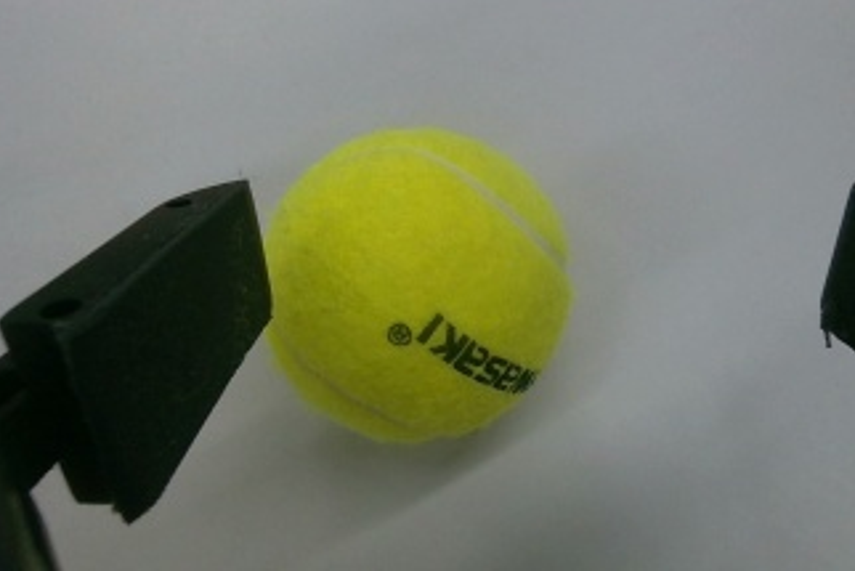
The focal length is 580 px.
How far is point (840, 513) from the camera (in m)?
0.149
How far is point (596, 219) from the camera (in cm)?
17.1
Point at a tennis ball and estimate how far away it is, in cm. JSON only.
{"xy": [412, 243], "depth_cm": 9.6}
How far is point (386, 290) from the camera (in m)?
0.095
